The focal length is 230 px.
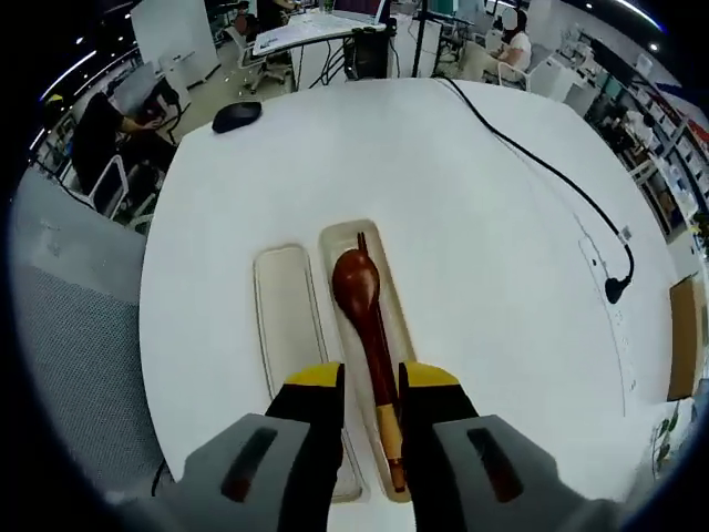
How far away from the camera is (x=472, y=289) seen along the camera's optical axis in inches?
7.71

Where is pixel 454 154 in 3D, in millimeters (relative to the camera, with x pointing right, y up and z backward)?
(117, 139, -273)

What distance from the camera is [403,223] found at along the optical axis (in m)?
0.23

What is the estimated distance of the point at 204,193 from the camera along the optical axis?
0.825 feet

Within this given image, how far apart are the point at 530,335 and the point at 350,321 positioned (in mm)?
170

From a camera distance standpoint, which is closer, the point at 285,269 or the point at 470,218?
the point at 285,269

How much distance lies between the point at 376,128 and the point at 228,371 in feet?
1.12

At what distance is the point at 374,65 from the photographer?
166.5 centimetres

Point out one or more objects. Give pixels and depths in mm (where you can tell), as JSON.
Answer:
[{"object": "mesh chair", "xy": [78, 333]}, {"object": "wooden cutlery case", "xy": [401, 333], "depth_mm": 173}, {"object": "dark red-brown spoon", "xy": [357, 290], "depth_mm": 176}, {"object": "table", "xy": [465, 200], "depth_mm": 240}, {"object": "plug", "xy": [615, 290]}, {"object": "black mouse", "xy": [236, 114], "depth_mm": 300}]

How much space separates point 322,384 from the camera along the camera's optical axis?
0.09m

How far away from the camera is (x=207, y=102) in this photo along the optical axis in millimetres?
1950

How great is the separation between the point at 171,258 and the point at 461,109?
19.86 inches

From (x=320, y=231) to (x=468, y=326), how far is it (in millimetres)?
161

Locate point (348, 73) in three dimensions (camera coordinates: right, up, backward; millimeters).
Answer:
(-163, 1678, -1621)

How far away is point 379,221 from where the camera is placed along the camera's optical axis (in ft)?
0.74

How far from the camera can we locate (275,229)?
0.732 ft

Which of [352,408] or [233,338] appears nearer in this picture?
[352,408]

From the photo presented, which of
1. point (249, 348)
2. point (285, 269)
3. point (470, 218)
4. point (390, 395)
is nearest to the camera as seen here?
point (390, 395)
